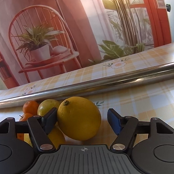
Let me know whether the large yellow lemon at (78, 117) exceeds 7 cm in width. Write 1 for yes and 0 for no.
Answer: 0
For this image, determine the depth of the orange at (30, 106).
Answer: 23.4 cm
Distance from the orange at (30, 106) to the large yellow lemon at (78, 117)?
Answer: 15.5 cm
